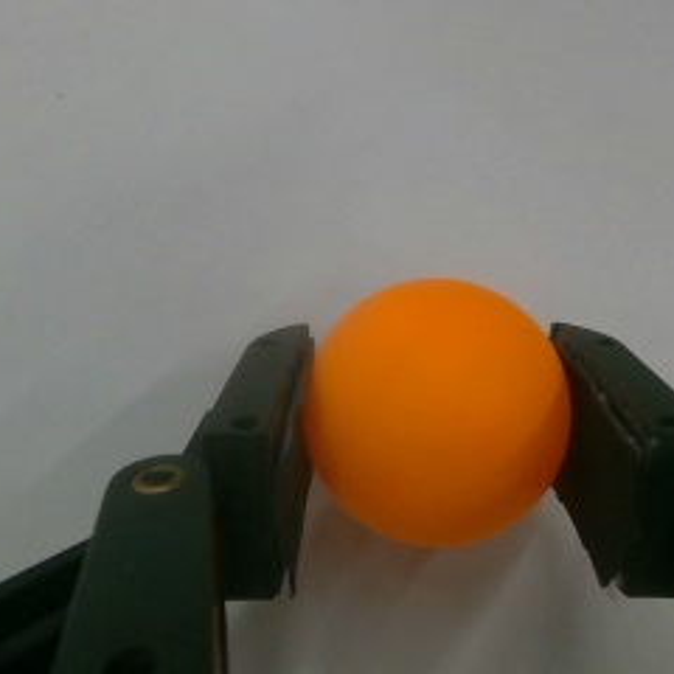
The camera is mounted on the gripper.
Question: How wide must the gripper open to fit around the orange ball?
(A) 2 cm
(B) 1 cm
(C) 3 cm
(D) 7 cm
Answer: C

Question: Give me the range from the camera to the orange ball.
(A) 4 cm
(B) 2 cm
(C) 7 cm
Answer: C

